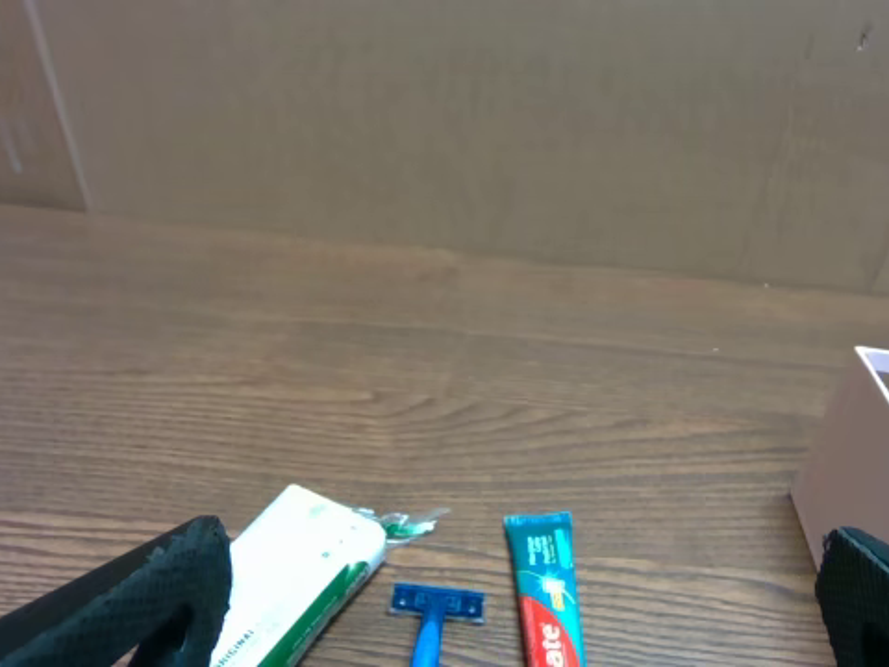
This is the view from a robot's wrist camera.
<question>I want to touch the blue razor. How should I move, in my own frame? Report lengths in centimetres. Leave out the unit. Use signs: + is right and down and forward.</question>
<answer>[-3.7, +14.7, +11.1]</answer>
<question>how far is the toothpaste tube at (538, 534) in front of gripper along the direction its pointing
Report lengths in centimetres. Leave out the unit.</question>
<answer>15.4</answer>
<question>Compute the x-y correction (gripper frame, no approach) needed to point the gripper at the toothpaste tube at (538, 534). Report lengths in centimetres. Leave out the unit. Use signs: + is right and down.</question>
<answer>[+0.4, +14.8]</answer>
